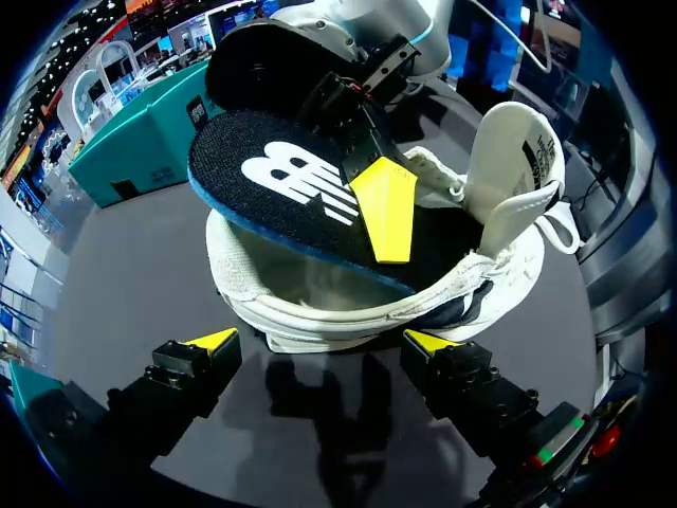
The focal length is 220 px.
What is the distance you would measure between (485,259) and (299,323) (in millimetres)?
93

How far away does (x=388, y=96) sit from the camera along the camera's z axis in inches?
4.27

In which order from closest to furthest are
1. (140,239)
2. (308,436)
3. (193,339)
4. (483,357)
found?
(483,357)
(308,436)
(193,339)
(140,239)

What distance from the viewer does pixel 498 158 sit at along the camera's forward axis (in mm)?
76

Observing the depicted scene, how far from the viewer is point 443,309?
4.35 inches

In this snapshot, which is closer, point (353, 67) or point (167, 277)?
point (353, 67)

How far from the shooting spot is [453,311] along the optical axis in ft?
0.370

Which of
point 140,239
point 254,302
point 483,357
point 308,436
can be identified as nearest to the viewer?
point 483,357

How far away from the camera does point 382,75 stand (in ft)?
0.302

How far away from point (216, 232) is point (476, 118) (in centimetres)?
57.6

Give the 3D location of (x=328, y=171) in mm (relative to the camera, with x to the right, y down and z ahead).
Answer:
(-1, -33, 88)

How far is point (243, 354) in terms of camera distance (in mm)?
170

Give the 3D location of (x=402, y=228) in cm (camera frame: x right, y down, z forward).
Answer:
(2.8, -1.0, 8.5)

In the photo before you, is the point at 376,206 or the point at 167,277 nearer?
the point at 376,206

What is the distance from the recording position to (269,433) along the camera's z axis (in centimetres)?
13.5

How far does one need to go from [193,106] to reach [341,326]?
1.285ft

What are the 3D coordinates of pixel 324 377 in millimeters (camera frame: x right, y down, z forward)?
(-5, 101, 161)

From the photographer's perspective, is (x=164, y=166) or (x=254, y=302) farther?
(x=164, y=166)

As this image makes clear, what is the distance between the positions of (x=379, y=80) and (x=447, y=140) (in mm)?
293

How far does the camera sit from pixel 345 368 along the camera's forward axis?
0.163 metres

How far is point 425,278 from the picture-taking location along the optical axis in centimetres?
9.6

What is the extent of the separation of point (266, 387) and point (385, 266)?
14.9 centimetres

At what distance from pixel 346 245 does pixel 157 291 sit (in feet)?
0.811
